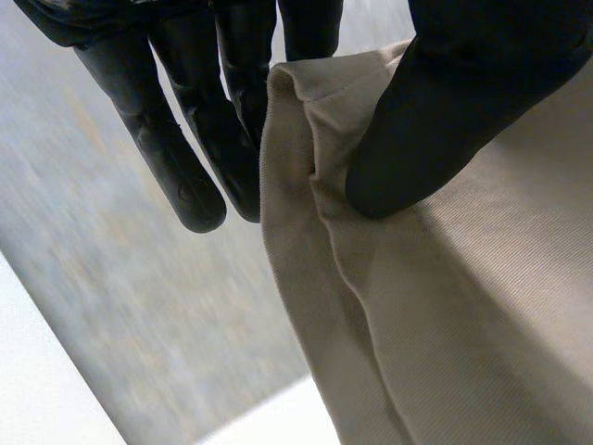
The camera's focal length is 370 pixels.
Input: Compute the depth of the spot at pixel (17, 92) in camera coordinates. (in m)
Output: I'd say 0.591 m.
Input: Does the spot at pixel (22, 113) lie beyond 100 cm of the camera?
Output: No.
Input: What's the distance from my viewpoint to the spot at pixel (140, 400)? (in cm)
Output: Roughly 64.4 cm.
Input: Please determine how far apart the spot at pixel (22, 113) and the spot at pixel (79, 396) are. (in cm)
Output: It comes to 47.2 cm.
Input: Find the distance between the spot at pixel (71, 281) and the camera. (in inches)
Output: That's 24.3 in.
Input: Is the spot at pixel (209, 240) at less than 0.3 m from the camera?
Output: No.
